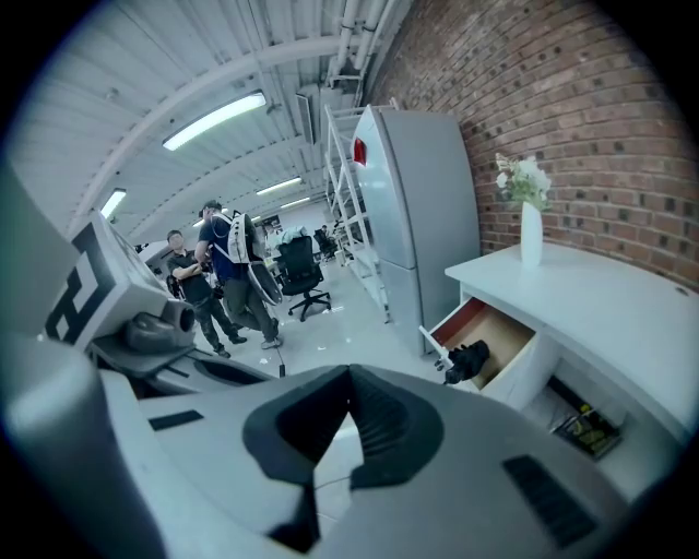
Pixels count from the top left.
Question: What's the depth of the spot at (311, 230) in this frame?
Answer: 4308 mm

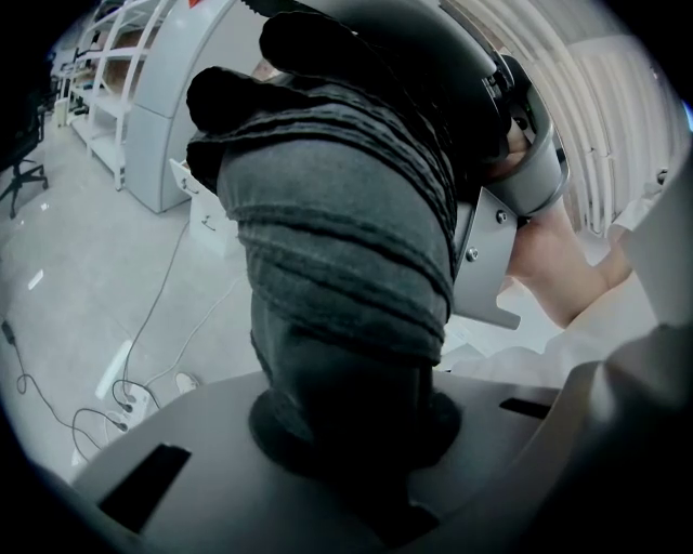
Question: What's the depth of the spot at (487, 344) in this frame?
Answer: 985 mm

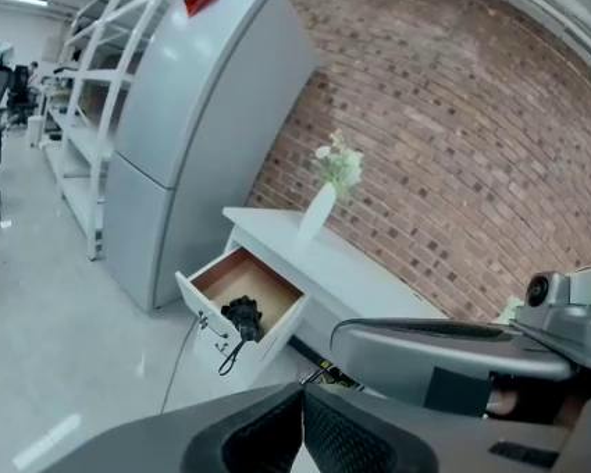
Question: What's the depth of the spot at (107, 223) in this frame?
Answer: 905 mm

